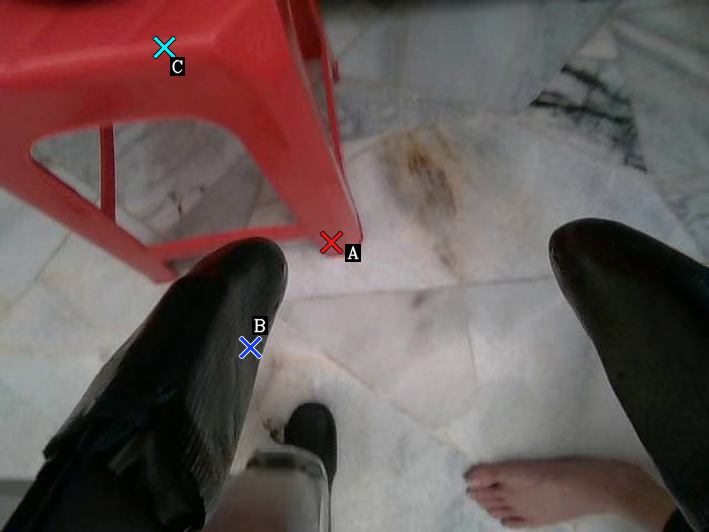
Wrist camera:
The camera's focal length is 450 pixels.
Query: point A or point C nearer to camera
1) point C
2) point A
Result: 1) point C
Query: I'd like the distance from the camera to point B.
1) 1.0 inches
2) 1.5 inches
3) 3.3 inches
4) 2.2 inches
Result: 3) 3.3 inches
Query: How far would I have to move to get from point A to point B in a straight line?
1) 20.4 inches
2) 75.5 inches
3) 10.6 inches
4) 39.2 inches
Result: 1) 20.4 inches
